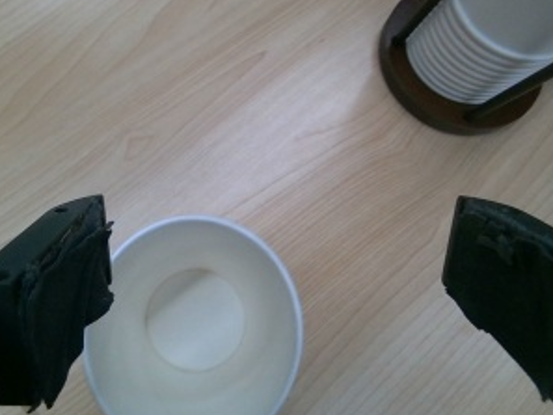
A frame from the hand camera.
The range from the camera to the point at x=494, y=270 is 85 mm.
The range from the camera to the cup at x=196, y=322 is 217 mm.
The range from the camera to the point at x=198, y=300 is 220 mm.
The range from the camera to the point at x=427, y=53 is 247 mm.
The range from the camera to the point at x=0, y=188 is 214 mm.
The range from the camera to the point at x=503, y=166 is 273 mm.
